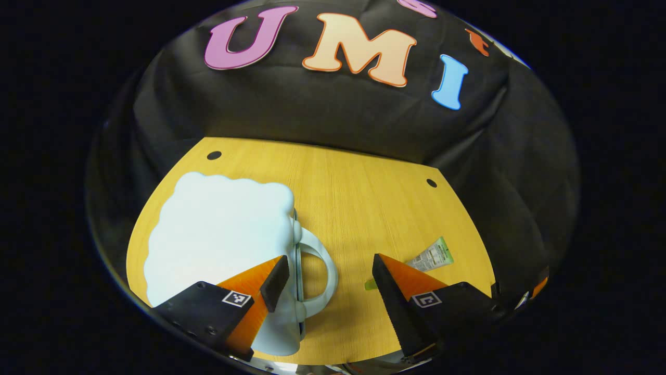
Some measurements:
Looking at the spot at (245, 126) and the spot at (412, 74), what sits nearer the lens is the spot at (412, 74).
The extra depth of the spot at (406, 153) over the spot at (355, 313) is 436 mm.
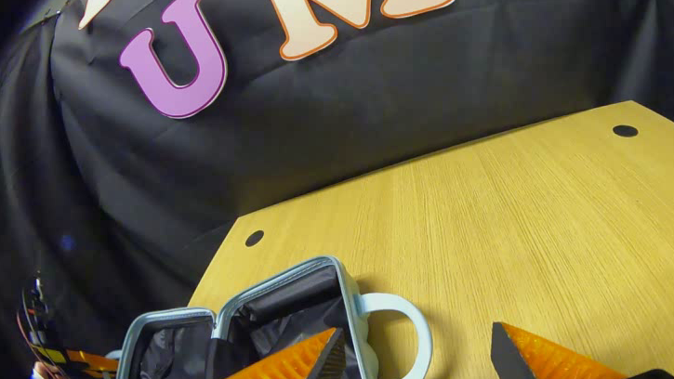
Looking at the spot at (412, 198) and the spot at (294, 226), what sits nearer the lens is the spot at (412, 198).
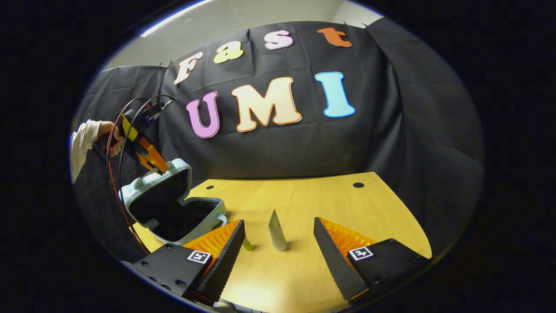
Looking at the spot at (264, 84) and the spot at (164, 157), what sits nearer the lens is the spot at (264, 84).
